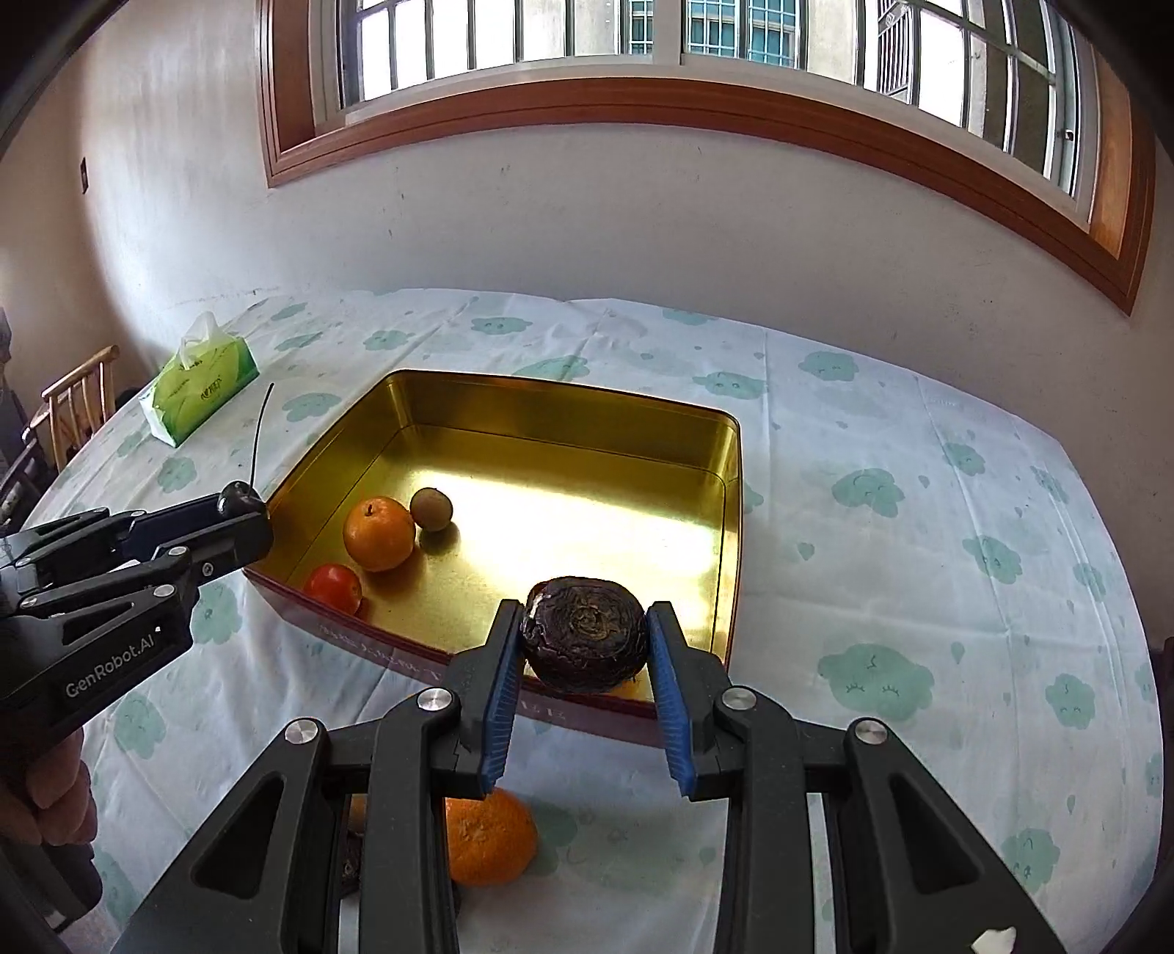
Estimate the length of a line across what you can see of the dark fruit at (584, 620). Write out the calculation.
Physical span ≈ 2.9 cm
Endpoints: (584, 578), (584, 692)
Apparent span = 692 - 578 = 114 px
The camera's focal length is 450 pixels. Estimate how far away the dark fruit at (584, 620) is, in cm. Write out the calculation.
Distance from the camera = focal length × physical span / apparent span = 450 × 2.9 / 114 = 11.4 cm
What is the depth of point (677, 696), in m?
0.08
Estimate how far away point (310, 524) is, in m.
0.24
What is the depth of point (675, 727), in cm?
7.9
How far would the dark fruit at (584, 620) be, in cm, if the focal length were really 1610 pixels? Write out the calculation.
Distance from the camera = focal length × physical span / apparent span = 1610 × 2.9 / 114 = 41.0 cm
